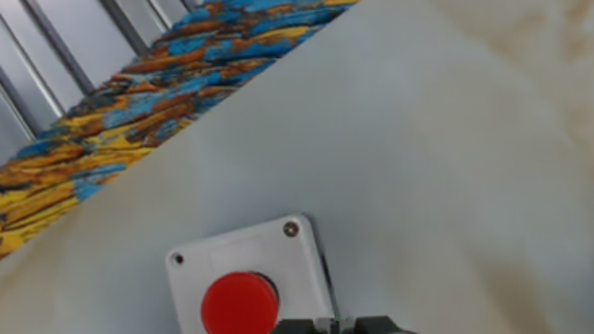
1. How far does the camera sit from the spot at (575,83) in centimeters?
41.8 cm
2. What's the range from the camera to the spot at (85,107) in centimeters?
45.0 cm
3. In this picture, how far from the camera is the spot at (547,227) in centimeters?
41.6 cm
